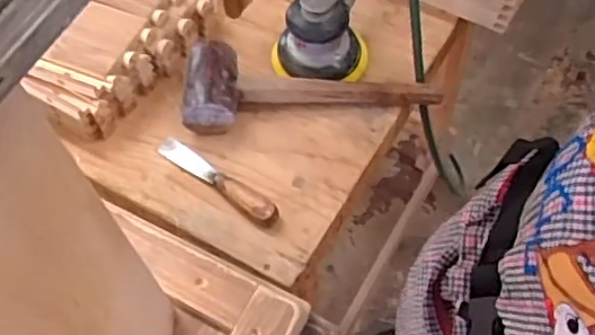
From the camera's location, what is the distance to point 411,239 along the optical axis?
156.4 centimetres

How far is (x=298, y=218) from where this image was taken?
0.715 meters

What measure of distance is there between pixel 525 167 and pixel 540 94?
145.8 centimetres

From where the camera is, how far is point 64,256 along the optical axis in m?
0.353

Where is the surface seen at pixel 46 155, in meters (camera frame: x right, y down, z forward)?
(-0.126, -0.006, 0.331)

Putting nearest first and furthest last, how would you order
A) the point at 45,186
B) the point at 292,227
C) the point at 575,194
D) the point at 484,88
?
the point at 575,194 < the point at 45,186 < the point at 292,227 < the point at 484,88

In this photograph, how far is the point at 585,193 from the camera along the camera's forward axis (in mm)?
283

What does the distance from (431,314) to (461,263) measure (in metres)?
0.044

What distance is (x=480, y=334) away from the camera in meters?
0.419

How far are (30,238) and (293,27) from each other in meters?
0.515

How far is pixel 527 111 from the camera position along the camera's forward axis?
1810mm

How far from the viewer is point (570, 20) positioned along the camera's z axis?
1.949 m

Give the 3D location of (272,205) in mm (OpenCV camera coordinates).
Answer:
(-27, 41, 704)

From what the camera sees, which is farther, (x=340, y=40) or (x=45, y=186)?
(x=340, y=40)

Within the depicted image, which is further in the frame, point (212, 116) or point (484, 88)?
point (484, 88)

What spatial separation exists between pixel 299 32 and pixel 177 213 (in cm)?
25.2

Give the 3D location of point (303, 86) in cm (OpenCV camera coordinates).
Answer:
(0.7, -9.6, 77.1)

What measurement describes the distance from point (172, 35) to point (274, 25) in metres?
0.141

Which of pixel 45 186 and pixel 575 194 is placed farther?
pixel 45 186

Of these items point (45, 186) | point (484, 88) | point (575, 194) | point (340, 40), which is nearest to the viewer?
point (575, 194)

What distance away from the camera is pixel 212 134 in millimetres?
772

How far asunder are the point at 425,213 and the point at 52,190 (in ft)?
4.393

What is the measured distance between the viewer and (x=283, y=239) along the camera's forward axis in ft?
2.304
